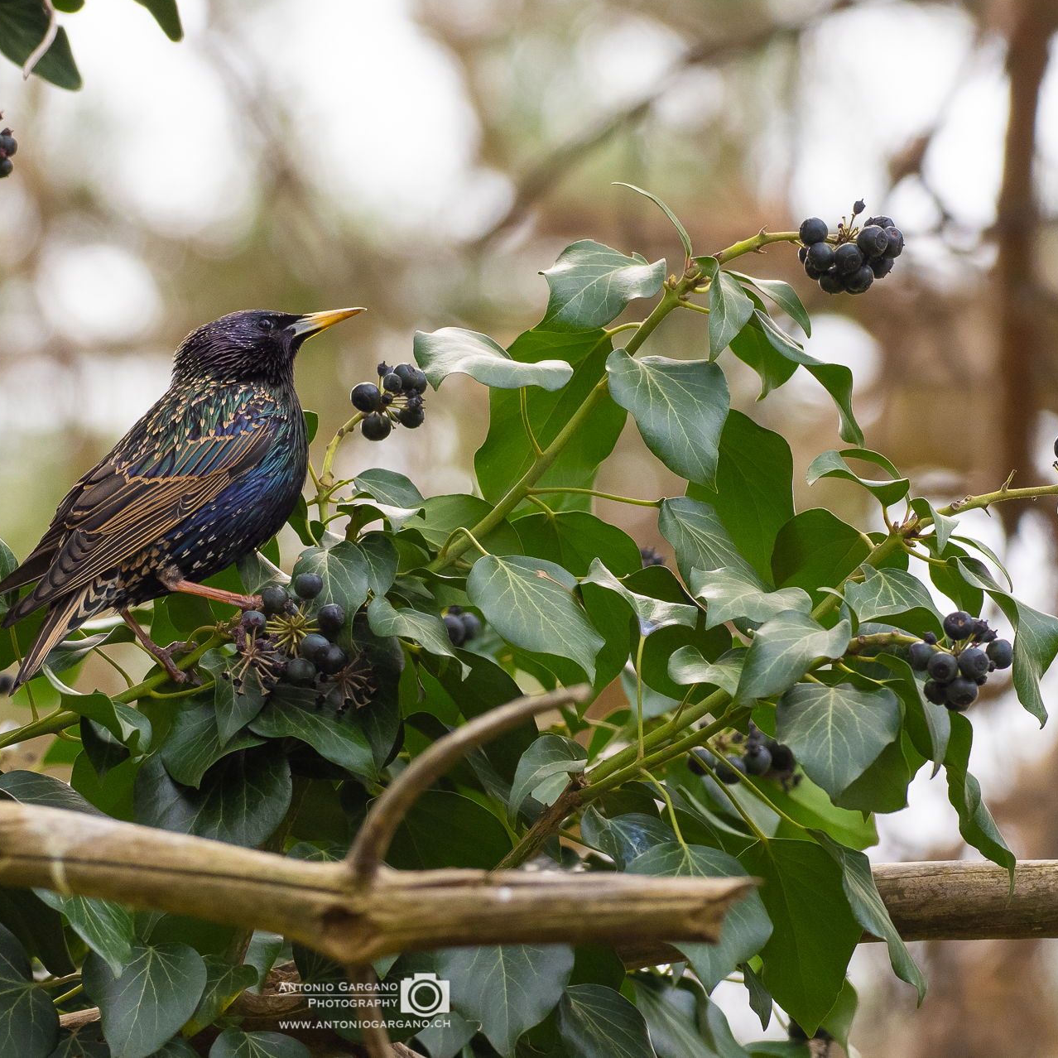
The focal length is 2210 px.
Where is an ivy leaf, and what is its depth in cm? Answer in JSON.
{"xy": [802, 928], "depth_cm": 89.6}
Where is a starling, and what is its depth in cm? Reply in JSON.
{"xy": [180, 484], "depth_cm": 104.3}
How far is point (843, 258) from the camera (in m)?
0.91
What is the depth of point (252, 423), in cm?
107.3
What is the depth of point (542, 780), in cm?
85.8
